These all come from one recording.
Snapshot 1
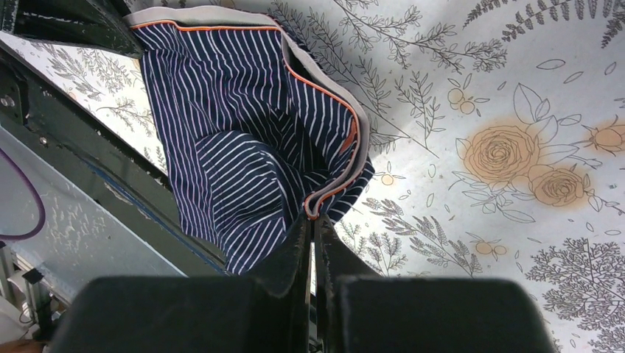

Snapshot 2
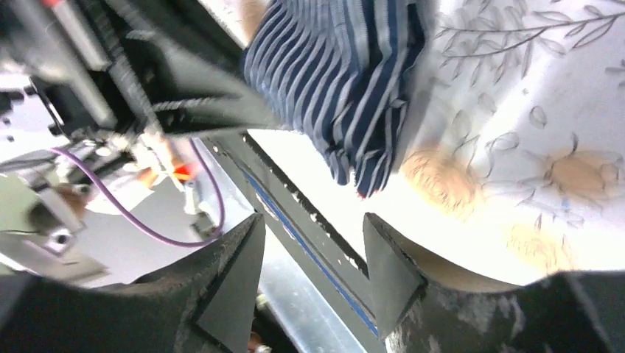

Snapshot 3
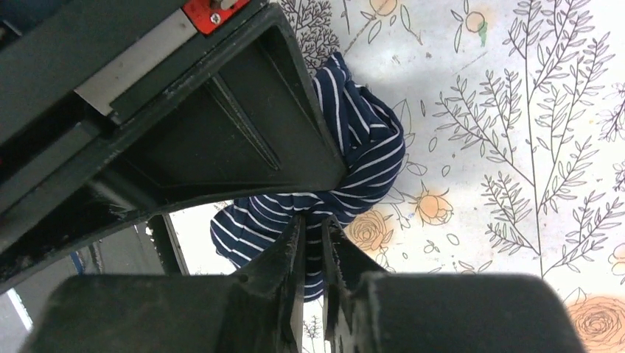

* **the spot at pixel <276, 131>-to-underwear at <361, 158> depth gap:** 2.7 cm
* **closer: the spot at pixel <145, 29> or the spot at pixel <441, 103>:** the spot at pixel <145, 29>
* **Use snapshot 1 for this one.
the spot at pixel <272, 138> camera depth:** 25.0 cm
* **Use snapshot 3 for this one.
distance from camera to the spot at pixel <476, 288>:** 3.3 cm
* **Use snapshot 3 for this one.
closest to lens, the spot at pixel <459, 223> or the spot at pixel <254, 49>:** the spot at pixel <254, 49>
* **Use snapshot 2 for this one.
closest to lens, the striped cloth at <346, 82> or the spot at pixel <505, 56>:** the spot at pixel <505, 56>
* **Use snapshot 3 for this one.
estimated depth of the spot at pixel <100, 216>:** 8.3 cm
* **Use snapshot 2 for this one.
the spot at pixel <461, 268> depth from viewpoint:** 15.0 cm
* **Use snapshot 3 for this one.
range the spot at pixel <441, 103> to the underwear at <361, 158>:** 5.3 cm
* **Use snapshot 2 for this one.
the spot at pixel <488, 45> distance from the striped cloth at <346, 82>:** 4.7 cm
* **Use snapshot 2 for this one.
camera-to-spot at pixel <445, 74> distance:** 11.2 cm
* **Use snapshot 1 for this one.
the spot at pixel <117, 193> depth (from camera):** 39.4 cm
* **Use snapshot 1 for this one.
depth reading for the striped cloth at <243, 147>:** 25.8 cm
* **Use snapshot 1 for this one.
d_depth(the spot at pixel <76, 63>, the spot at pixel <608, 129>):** 14.2 cm
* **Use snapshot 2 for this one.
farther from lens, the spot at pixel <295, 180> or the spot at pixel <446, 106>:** the spot at pixel <295, 180>
